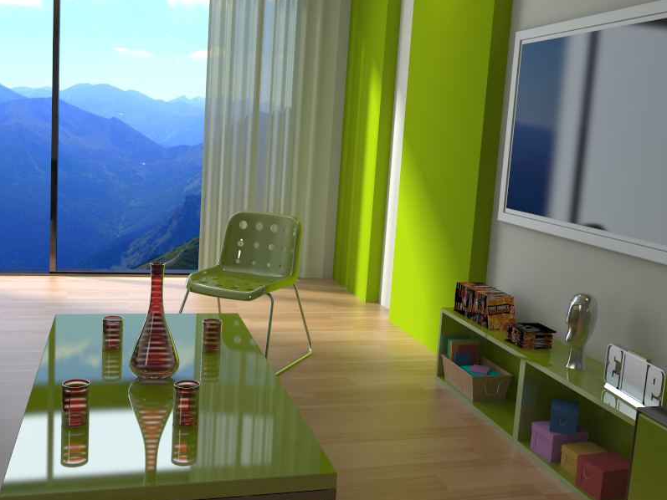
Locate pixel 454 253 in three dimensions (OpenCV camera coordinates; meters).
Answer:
(0.67, 0.02, 4.06)

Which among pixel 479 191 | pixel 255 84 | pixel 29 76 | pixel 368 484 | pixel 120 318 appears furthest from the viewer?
pixel 29 76

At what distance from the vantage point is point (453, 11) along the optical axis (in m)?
4.14

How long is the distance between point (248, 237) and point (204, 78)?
26.6ft

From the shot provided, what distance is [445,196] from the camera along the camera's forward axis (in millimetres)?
4191

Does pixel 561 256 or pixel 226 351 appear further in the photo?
pixel 561 256

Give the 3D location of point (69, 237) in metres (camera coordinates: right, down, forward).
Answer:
(-4.10, -0.19, 11.61)

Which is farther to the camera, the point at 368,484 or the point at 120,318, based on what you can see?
the point at 120,318

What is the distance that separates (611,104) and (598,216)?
45 cm

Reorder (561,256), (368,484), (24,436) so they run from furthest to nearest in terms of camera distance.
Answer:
(561,256) → (368,484) → (24,436)

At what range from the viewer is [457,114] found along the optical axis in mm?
4064

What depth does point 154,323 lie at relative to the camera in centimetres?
251

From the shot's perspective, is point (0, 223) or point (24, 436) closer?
point (24, 436)

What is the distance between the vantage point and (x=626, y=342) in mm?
2838

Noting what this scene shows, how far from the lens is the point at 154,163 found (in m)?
11.8

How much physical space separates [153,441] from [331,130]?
4.20 meters

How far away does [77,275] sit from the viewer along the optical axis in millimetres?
5747

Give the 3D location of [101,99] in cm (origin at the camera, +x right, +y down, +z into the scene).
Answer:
(-355, -232, 1141)

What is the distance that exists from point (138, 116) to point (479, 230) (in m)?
8.83

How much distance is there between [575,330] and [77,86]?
1010 cm

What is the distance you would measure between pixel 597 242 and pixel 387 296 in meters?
2.49

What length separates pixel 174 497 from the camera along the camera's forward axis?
6.00ft

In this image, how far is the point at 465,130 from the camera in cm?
396
